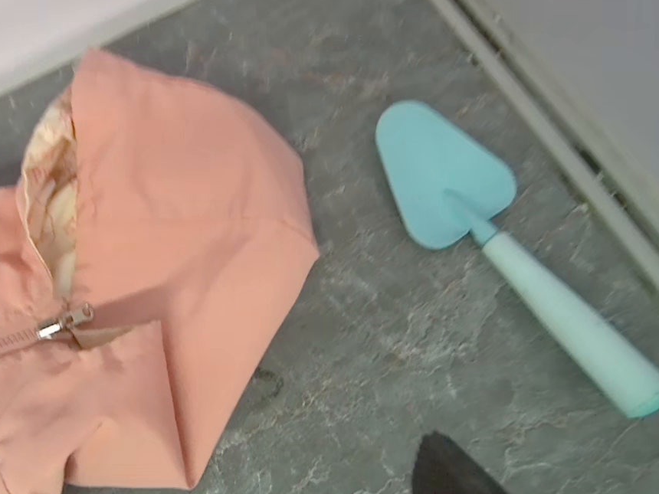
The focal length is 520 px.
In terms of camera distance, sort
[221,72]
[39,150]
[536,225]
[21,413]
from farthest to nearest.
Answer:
[221,72] → [536,225] → [39,150] → [21,413]

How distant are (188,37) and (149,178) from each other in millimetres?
148

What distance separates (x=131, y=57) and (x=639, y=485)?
41.8 centimetres

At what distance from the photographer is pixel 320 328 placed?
0.349 m

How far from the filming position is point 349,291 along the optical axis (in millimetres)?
355

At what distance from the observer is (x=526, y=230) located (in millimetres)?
364

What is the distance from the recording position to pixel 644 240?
367 mm

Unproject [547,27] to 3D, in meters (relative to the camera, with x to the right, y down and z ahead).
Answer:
(0.153, -0.154, 0.415)

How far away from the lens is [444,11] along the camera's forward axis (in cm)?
41.6

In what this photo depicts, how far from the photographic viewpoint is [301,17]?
41.6 cm

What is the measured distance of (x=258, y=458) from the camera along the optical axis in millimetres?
325

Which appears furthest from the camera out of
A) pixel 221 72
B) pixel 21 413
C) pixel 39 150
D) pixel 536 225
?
pixel 221 72

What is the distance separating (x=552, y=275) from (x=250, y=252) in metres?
0.169

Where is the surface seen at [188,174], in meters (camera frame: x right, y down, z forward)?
(-0.095, -0.046, 0.336)

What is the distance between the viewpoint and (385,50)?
1.330ft

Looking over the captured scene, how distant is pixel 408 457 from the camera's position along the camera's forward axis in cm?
32.8

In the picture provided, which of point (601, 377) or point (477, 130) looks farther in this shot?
point (477, 130)

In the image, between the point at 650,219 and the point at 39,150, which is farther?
the point at 650,219

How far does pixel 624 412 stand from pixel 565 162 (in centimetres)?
14.2

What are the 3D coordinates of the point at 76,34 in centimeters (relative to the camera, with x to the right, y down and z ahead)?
(-22.1, -17.5, 40.0)

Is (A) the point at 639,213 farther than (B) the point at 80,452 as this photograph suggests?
Yes

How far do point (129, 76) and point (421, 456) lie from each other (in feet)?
1.040

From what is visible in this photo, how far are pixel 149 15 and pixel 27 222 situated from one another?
21.1 cm
